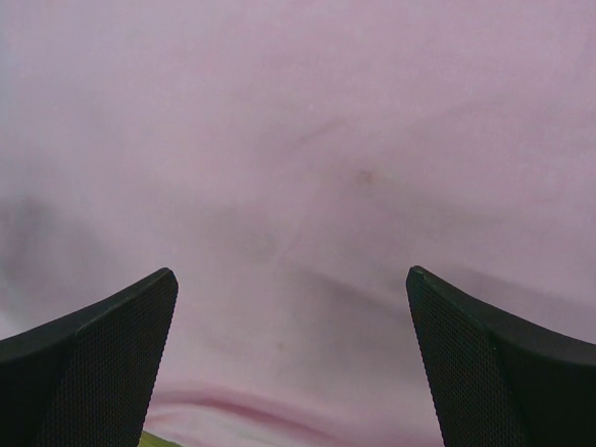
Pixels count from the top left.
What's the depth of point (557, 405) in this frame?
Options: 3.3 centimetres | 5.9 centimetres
5.9 centimetres
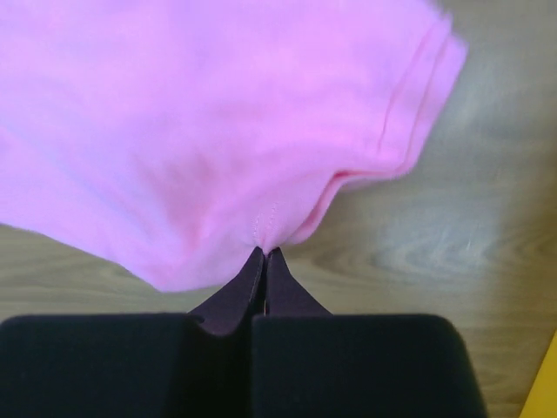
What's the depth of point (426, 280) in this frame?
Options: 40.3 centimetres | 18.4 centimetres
18.4 centimetres
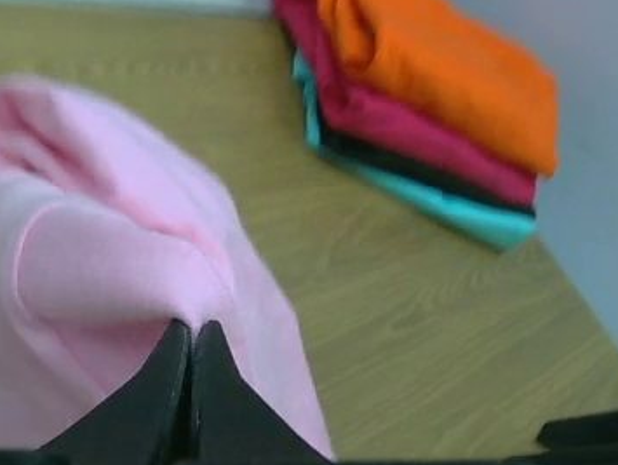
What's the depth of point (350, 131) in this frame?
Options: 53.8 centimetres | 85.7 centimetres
53.8 centimetres
